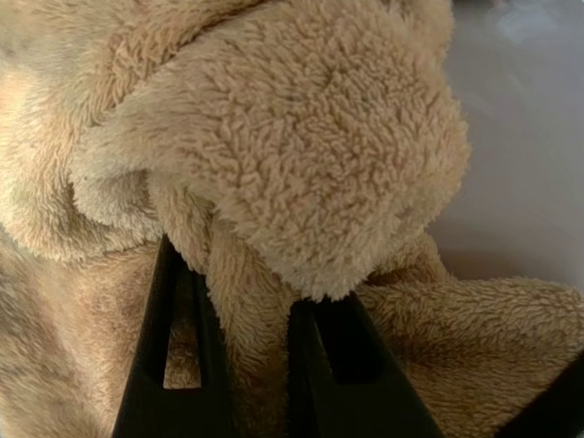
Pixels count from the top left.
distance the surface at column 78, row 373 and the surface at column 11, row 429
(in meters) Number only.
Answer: 0.024
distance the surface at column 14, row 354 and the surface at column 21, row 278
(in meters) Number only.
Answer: 0.020
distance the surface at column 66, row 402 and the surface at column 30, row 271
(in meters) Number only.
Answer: 0.034
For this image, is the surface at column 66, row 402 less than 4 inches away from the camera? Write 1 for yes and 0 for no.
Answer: 0
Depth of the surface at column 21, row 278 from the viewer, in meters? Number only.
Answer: 0.126
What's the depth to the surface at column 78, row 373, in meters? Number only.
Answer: 0.126
